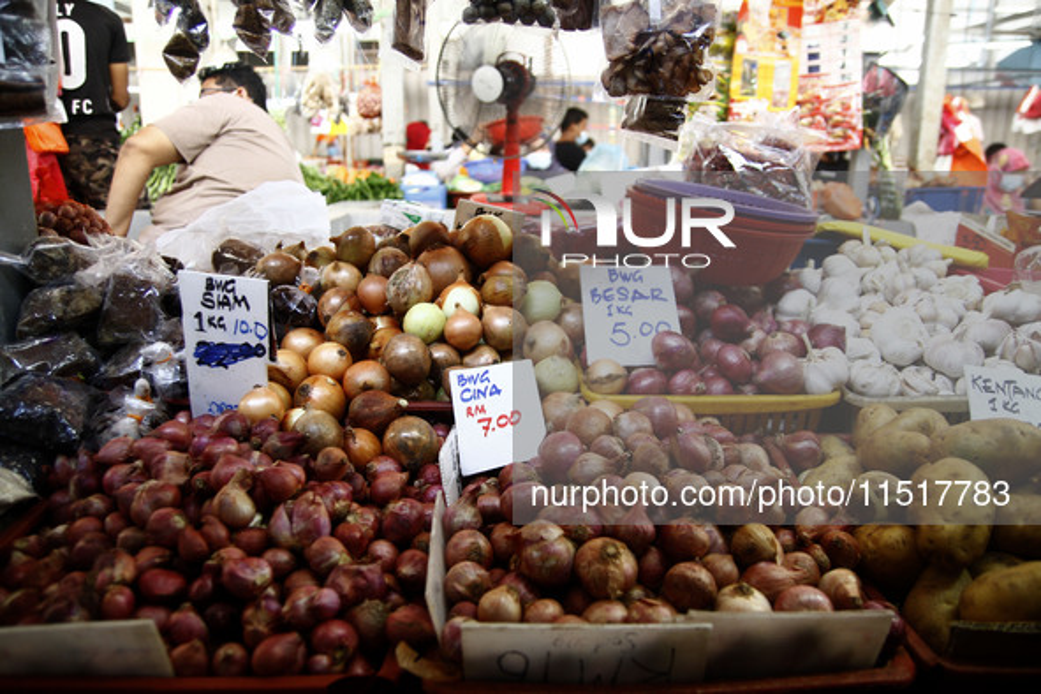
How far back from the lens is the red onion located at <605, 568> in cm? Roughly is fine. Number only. 73
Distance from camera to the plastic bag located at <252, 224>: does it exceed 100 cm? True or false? true
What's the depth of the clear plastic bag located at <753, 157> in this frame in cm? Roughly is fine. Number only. 123
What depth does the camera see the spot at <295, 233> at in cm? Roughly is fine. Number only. 152
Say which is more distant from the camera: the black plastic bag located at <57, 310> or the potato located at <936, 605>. black plastic bag
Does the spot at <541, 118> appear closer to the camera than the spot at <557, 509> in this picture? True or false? false
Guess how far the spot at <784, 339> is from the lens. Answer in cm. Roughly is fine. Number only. 87
